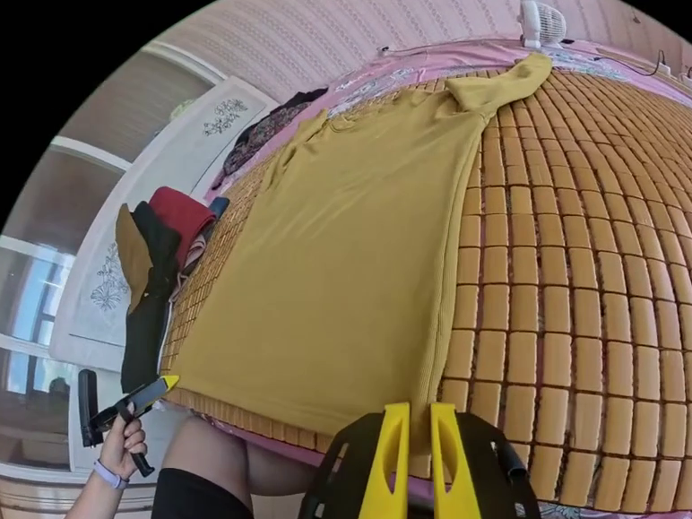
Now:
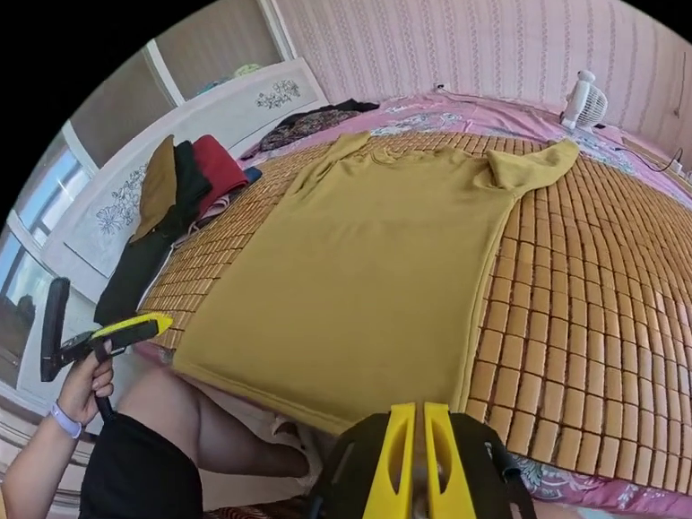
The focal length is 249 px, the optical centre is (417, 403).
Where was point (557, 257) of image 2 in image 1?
[565, 195]
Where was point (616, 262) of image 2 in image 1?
[645, 186]
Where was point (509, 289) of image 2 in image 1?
[506, 258]
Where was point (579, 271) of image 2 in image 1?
[599, 207]
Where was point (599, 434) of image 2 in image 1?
[653, 454]
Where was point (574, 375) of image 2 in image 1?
[615, 372]
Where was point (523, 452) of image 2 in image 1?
[548, 494]
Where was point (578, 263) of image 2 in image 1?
[595, 198]
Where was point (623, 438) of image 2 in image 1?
[685, 453]
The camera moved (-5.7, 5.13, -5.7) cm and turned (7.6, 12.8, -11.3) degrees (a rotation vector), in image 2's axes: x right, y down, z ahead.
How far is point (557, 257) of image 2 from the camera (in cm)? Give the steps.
Match in image 1: (565, 195)
Lens distortion: too large to triangulate
Estimated depth: about 26.6 cm
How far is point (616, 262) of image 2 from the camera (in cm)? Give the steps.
Match in image 1: (645, 186)
Lens distortion: too large to triangulate
Estimated depth: about 25.5 cm
